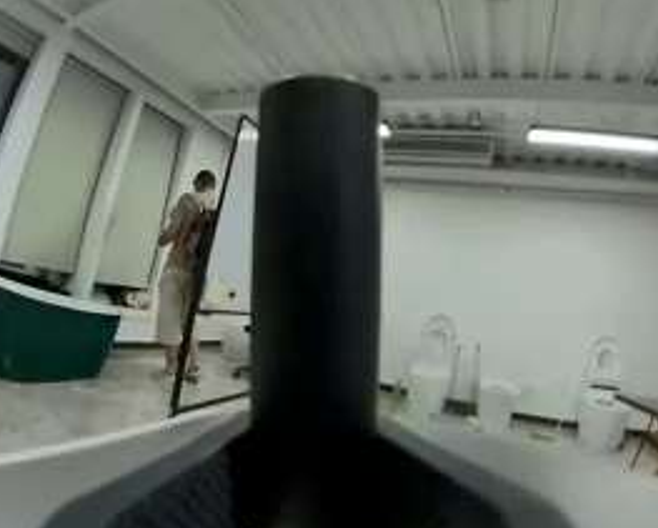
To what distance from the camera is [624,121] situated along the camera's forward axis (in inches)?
110.11

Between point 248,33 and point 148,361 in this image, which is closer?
point 248,33

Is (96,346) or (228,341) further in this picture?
(228,341)

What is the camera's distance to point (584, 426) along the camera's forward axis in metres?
3.173

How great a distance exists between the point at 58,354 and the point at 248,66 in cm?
298.0

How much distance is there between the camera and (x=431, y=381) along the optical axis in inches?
141.54

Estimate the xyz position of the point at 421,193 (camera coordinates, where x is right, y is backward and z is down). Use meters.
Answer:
(1.162, -4.571, -0.865)

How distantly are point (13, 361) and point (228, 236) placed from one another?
1.812 metres

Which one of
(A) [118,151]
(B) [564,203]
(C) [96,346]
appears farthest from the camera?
(B) [564,203]

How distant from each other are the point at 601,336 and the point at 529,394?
0.989 meters

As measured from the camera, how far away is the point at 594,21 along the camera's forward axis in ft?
6.123

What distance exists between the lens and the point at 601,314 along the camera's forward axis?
356.4 centimetres

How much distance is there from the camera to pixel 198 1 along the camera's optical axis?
7.843 feet

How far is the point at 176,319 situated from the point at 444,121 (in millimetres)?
3262

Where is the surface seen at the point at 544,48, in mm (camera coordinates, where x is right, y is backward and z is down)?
(1590, -2271, -1532)

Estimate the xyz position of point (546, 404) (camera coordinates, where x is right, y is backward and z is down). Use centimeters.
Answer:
(233.6, -367.9, 154.2)

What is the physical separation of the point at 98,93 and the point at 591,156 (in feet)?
17.384

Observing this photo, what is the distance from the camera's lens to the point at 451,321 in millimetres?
3971

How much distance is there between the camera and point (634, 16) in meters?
1.698

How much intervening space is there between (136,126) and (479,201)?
4.000m

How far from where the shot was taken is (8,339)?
6.396 feet

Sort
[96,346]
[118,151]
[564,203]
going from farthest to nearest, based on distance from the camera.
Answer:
[564,203], [118,151], [96,346]
